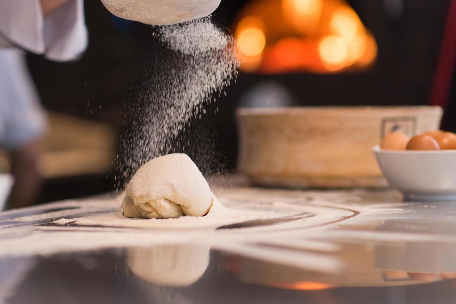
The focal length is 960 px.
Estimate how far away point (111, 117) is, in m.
3.638
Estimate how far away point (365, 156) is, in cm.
160.7
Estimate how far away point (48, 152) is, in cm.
355.1
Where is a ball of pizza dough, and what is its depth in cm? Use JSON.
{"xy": [167, 190], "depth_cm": 124.5}
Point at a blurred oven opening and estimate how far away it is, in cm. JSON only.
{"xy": [301, 31], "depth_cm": 366.3}
